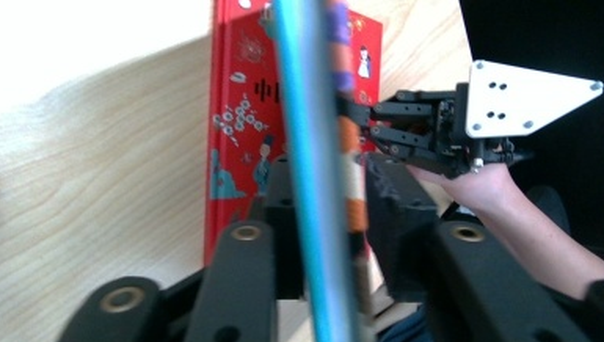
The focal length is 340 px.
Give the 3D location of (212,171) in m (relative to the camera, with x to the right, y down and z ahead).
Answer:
(-0.066, 0.001, 0.250)

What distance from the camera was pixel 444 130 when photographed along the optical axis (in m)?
0.277

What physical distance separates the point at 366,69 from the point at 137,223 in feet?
0.811

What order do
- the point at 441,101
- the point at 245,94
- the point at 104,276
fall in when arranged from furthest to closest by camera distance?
1. the point at 441,101
2. the point at 245,94
3. the point at 104,276

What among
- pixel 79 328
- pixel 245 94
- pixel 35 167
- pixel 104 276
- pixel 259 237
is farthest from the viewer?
pixel 245 94

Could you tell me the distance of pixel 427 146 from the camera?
0.277 m

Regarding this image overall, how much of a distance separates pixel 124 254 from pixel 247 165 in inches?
4.14

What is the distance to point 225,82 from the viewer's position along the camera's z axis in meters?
0.252

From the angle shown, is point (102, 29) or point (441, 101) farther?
point (441, 101)

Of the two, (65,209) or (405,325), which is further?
(405,325)

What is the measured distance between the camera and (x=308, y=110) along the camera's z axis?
0.252ft

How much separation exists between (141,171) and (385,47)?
27.6 centimetres

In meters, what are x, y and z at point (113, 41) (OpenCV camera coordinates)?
(-0.121, -0.083, 0.218)

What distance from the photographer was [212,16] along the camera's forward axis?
0.837 feet

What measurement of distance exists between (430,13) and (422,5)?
17 millimetres

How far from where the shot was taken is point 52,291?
0.668 ft

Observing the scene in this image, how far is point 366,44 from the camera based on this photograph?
1.104 feet

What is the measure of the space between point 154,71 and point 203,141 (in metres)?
0.058

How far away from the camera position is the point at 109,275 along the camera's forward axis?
0.222 metres

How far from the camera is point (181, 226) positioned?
24.8 cm

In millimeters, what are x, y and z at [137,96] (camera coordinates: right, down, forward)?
(-110, -50, 228)

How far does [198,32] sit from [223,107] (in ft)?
0.189

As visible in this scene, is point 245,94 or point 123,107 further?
point 245,94
